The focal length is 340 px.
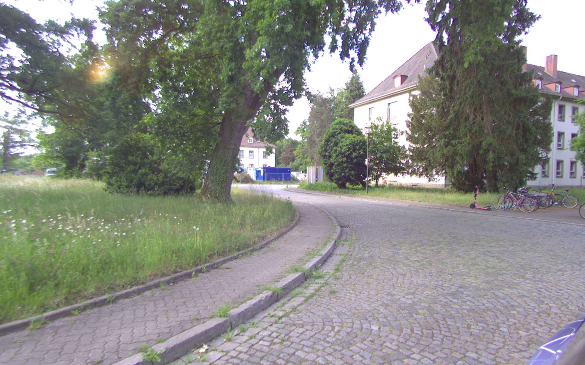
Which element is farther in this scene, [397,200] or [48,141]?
[48,141]

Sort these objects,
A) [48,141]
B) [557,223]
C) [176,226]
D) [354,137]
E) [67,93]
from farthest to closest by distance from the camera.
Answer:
[48,141], [354,137], [67,93], [557,223], [176,226]

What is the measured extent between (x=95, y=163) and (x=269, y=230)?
3322 cm

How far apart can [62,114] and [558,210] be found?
1028 inches

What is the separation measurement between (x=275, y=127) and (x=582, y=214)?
15012 millimetres

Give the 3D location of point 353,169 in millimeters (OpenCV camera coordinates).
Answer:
(5376, -1083, 30335)

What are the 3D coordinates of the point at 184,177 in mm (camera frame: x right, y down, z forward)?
(-6286, -250, 19479)

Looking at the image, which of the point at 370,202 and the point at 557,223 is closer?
the point at 557,223

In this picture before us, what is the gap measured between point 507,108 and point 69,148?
4152 centimetres

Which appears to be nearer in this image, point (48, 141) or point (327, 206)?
point (327, 206)

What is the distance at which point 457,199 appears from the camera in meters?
20.8

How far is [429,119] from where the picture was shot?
91.1 feet

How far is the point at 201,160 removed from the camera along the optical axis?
555 inches

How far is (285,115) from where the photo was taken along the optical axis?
8.14 metres

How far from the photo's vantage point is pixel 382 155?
108 ft

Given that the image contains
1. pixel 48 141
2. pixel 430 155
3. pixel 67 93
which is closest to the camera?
pixel 67 93

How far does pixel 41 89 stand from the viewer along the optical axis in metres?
17.4

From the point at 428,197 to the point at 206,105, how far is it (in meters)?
16.4

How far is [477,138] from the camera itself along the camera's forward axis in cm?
2307

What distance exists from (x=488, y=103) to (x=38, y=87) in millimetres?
27508

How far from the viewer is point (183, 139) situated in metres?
15.7

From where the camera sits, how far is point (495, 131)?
22.7 meters

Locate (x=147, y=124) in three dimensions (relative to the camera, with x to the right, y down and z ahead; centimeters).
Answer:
(-587, -228, 1352)
